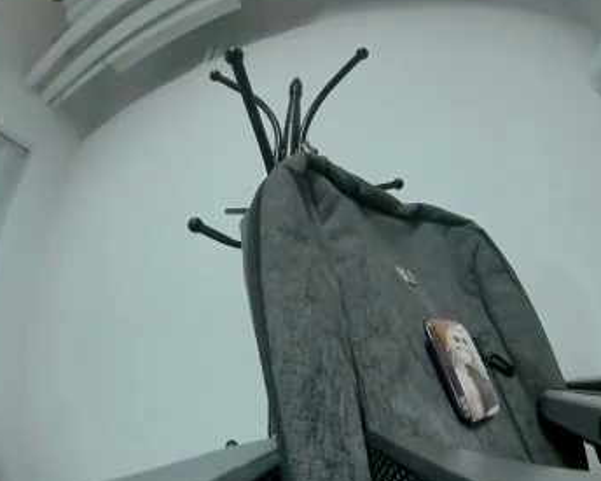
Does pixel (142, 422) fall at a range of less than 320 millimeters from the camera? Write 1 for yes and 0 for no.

0

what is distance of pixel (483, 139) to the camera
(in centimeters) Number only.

64.8

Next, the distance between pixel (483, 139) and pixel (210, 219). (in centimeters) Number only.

81.9

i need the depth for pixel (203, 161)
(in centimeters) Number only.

94.2

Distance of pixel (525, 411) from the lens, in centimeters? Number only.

14.0

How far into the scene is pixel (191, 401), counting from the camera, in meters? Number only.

0.573

